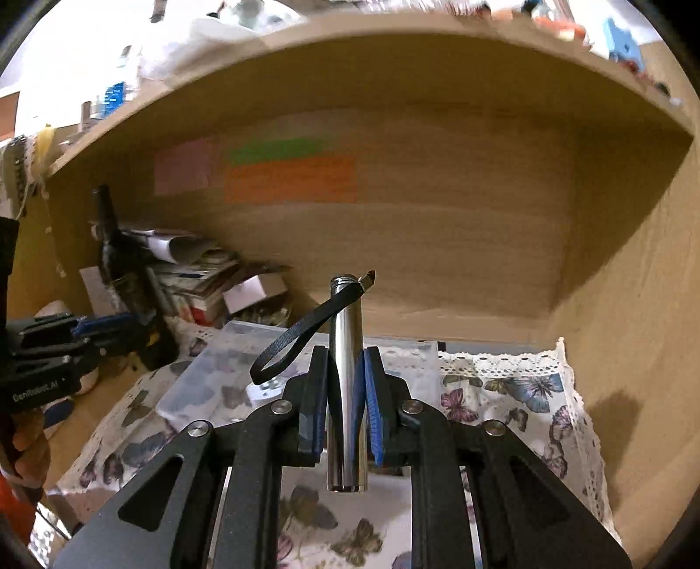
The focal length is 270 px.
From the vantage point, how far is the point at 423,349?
1.165 ft

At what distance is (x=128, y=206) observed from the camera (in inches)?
17.06

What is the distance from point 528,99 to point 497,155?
0.369ft

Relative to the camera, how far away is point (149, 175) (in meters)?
0.392

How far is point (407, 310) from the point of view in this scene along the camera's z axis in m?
0.406

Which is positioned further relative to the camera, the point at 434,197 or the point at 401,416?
the point at 434,197

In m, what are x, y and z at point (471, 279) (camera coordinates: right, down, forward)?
(0.184, -0.015, 0.357)

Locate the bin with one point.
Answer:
(210, 377)

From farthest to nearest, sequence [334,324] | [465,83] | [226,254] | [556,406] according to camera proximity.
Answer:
[226,254]
[556,406]
[465,83]
[334,324]

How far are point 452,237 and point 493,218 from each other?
64 millimetres

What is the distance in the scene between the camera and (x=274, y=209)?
0.379 meters

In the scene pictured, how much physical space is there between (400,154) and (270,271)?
249mm

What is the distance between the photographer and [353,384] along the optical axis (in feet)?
0.332

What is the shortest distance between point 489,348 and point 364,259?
0.739 feet

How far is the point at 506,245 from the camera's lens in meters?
0.319

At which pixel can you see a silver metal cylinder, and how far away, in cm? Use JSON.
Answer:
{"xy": [347, 377], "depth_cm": 10.3}

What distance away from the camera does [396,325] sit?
1.387 feet

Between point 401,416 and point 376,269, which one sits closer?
point 401,416

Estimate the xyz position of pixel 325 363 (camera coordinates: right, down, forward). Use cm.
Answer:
(-0.7, 2.9, 10.4)
